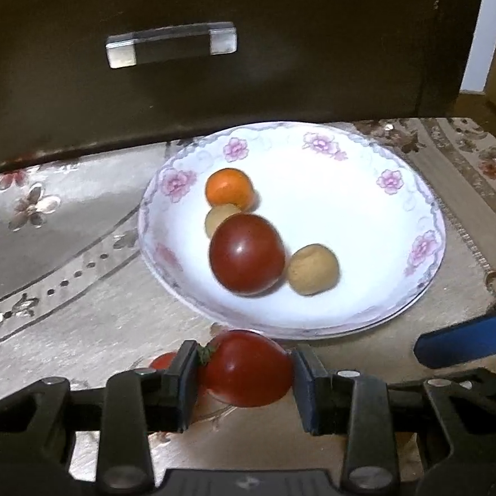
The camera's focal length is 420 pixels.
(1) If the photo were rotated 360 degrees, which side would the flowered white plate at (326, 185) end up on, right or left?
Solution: Right
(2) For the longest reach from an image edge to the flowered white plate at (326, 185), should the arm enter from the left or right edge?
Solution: Left
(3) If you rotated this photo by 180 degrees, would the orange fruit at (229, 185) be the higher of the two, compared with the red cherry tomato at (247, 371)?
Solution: No
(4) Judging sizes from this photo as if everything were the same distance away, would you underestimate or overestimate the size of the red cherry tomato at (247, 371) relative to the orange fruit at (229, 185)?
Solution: Overestimate
